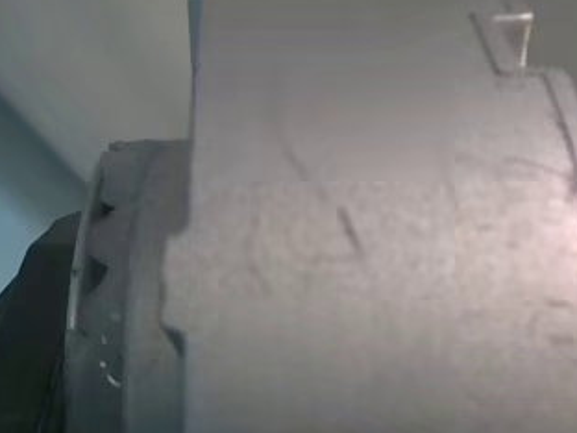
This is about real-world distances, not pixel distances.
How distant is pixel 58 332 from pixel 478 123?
4.4cm

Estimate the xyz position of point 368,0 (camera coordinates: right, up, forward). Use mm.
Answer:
(8, 22, 73)

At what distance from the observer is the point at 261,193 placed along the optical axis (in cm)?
6.2

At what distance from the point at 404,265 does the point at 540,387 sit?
0.014m

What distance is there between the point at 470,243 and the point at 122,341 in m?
0.031

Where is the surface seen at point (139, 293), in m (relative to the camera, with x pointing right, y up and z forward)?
(-0.013, -0.007, 0.063)

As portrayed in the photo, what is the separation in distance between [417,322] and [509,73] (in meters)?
0.027

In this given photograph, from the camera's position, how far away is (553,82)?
7.1cm

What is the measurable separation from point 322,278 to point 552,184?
2.3 centimetres

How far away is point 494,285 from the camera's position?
0.063m

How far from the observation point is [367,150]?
6.5 cm

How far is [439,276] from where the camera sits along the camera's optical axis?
62 millimetres

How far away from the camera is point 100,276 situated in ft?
0.224

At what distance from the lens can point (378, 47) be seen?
0.069m

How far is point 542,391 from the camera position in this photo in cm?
6.1

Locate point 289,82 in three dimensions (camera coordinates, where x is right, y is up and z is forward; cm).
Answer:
(0.0, 1.2, 6.6)

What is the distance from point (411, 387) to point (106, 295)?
1.08 inches

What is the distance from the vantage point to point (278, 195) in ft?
0.204
